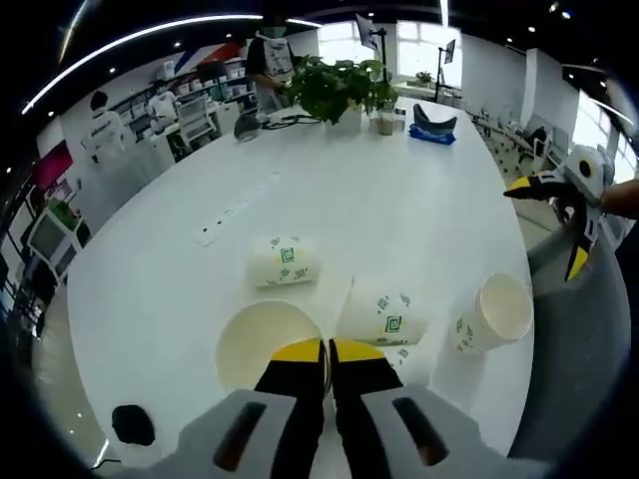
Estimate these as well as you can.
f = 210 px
Input: Suppose someone insists the potted plant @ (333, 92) is not closer to the camera than the paper cup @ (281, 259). Are they right or wrong?
Output: right
Input: If both were identical tools, which would look larger to this wrist camera, the paper cup or the potted plant?
Output: the paper cup
